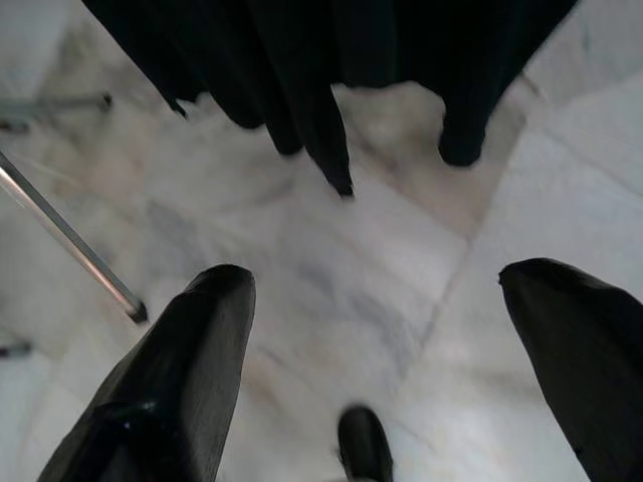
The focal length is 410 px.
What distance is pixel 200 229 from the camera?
76.1 centimetres

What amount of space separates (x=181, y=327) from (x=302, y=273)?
62.4 centimetres

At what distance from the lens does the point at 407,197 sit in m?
0.685

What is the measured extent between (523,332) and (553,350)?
0.040 ft

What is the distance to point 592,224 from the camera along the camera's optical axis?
2.064 ft

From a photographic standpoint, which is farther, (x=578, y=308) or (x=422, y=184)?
(x=422, y=184)

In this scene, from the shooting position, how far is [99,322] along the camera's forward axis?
74.7 centimetres

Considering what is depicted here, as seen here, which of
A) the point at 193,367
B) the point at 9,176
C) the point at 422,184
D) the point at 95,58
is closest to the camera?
the point at 193,367

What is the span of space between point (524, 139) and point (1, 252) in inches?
40.25

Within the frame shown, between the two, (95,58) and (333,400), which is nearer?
(333,400)

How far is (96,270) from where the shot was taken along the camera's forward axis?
2.129 ft

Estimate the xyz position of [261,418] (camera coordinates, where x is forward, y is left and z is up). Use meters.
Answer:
(0.645, 0.094, -0.293)

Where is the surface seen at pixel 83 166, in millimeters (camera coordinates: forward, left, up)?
(829, 486, 141)

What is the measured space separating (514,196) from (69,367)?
83.9cm

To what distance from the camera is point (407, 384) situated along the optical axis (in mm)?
621

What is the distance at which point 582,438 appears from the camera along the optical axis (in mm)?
74

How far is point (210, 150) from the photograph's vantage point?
803 mm

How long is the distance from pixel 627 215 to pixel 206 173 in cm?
72.5

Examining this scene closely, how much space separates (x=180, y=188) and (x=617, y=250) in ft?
2.489

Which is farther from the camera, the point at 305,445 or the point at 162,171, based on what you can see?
the point at 162,171

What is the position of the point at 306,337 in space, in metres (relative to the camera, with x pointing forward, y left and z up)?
(0.661, 0.023, -0.168)

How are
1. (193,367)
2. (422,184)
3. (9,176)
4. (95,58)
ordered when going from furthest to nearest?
1. (95,58)
2. (422,184)
3. (9,176)
4. (193,367)

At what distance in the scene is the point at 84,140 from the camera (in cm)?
83.8
